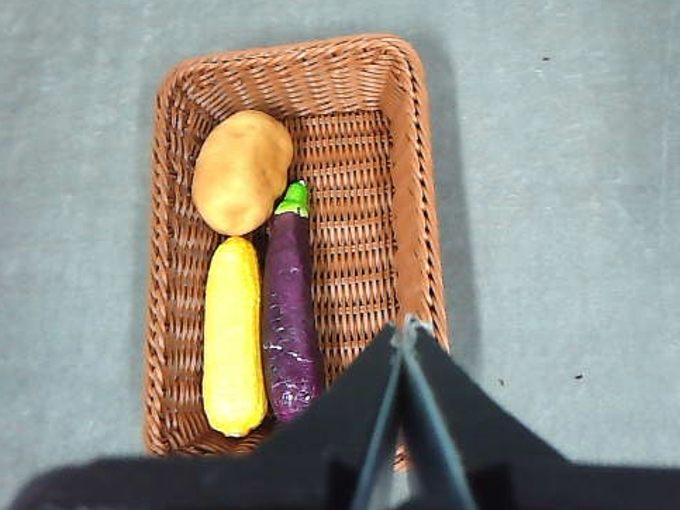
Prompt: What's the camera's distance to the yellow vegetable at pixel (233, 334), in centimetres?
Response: 41.9 cm

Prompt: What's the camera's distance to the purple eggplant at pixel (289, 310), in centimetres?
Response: 42.1 cm

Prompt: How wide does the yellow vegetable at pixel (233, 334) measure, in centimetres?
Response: 3.5 cm

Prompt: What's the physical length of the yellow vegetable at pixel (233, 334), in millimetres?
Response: 130 mm

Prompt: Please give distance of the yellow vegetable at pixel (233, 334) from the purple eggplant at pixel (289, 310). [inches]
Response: 1.6 in

